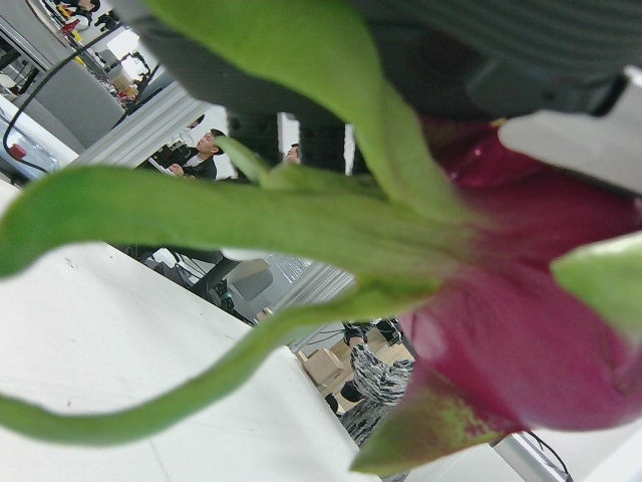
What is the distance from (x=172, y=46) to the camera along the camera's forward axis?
8.8 centimetres

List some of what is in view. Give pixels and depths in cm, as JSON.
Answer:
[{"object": "fruit", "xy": [522, 331], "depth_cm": 10.3}]

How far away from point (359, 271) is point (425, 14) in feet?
0.176

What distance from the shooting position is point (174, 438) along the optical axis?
1.903 feet

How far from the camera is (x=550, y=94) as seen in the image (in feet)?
0.252

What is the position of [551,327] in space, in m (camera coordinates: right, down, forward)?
(0.050, 0.019, 0.101)

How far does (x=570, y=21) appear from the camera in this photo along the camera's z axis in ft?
0.212

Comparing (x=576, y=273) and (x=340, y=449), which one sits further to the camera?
(x=340, y=449)

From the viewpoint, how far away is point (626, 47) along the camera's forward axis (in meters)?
0.067

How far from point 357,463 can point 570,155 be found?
9.9 centimetres

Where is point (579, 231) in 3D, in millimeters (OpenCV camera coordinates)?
(54, -2, 97)

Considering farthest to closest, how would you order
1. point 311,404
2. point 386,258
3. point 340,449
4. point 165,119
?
point 311,404
point 340,449
point 165,119
point 386,258

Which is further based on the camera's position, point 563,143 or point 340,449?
point 340,449

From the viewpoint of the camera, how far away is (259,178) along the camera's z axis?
11.5 cm

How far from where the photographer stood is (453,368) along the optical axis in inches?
4.76

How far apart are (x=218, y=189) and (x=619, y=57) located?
7.5 centimetres

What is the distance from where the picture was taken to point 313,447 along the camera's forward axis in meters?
1.096
